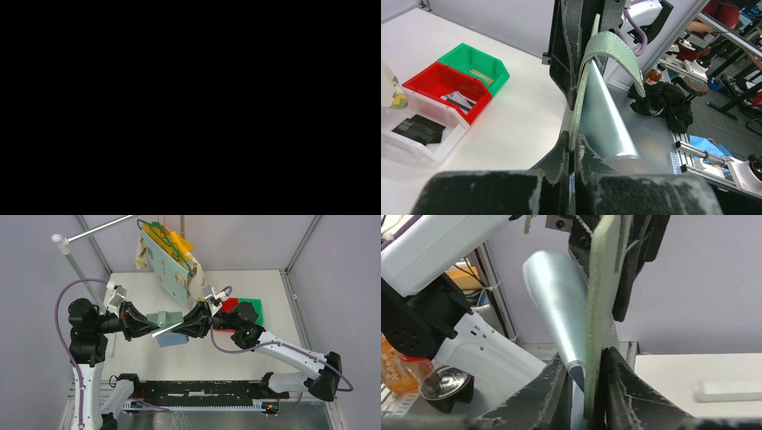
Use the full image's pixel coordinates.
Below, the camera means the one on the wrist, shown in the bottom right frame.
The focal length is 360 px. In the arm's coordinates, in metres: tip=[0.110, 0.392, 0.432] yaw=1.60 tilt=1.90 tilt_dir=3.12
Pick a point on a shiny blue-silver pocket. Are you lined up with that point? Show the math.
Shiny blue-silver pocket: pixel (560, 303)
Where the gripper would land if lowered vertically: (587, 352)
Gap right in the picture ≈ -0.008 m
Gap up in the picture ≈ 0.009 m
Picture right, in the arm's axes = (cos(yaw), sin(yaw)) = (cos(1.60), sin(1.60)) = (-0.029, 1.000)
Picture up, in the arm's axes = (-sin(yaw), cos(yaw)) = (-1.000, -0.029)
Move = gap right × picture right + gap up × picture up = -0.008 × (-0.029, 1.000) + 0.009 × (-1.000, -0.029) = (-0.009, -0.008) m
Goal = tip + move = (0.110, 0.392) + (-0.009, -0.008) = (0.101, 0.384) m
Length of the move = √((-0.009)² + (-0.008)²) = 0.012 m
Lined up (within 0.02 m)? 0.012 < 0.02, so yes
